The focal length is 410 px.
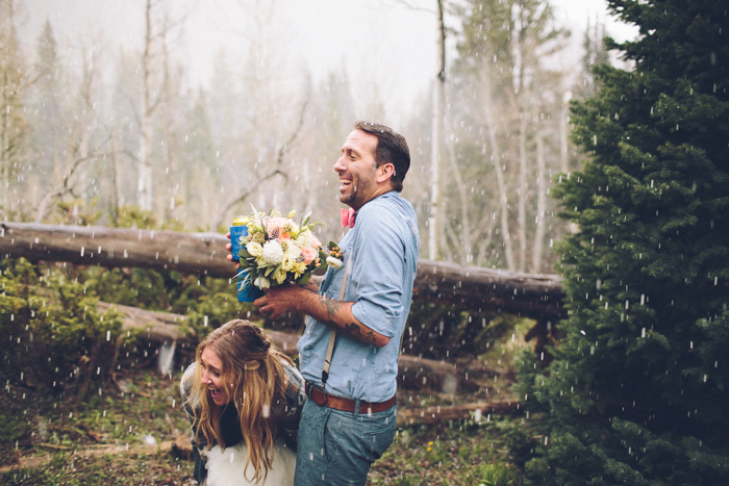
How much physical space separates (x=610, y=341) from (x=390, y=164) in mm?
2281

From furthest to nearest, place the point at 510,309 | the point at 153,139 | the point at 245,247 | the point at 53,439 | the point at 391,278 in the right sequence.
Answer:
the point at 153,139
the point at 510,309
the point at 53,439
the point at 245,247
the point at 391,278

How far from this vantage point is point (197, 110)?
36.1 metres

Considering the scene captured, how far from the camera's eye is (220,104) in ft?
105

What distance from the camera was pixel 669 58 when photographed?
3.19 meters

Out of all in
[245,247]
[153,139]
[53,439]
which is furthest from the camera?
[153,139]

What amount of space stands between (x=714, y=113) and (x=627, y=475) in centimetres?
253

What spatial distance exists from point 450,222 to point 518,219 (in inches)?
173

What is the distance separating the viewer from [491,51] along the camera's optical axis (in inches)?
835

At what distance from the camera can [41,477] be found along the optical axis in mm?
3664

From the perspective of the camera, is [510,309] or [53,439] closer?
[53,439]

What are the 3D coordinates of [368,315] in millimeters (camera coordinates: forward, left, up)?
(1798, -16, -322)

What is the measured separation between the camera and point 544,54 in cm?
2042

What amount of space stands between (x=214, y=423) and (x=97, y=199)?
623 cm

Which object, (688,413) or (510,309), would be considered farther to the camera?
(510,309)

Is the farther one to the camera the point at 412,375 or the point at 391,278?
the point at 412,375

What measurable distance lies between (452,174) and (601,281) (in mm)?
23599

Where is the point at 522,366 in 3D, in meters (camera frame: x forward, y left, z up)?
(4.66, -1.81, -1.42)

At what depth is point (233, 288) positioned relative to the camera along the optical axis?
21.9 ft

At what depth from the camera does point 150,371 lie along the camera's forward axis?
6.04 meters

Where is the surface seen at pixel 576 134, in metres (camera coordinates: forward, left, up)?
(3.79, -1.97, 1.01)

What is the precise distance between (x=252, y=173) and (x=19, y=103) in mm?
11094

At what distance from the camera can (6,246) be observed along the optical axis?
17.0ft
